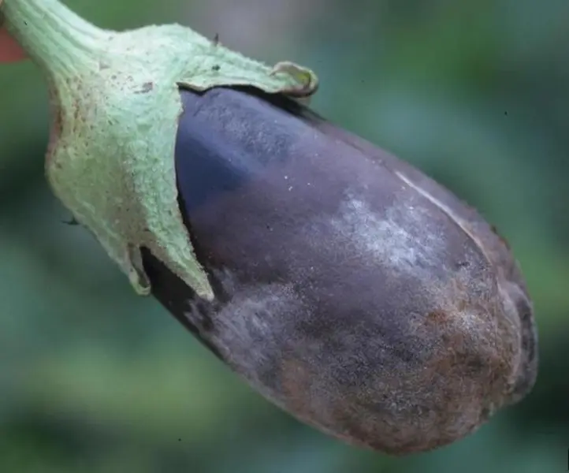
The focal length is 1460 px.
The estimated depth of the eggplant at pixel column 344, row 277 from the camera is 14.1 in.
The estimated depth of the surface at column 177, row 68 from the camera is 14.6 in.
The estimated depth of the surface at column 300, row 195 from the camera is 14.2 in.
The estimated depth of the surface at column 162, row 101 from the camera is 14.4 in.
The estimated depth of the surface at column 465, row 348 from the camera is 14.3 in.
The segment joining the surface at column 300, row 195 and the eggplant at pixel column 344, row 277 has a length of 0.9 in.
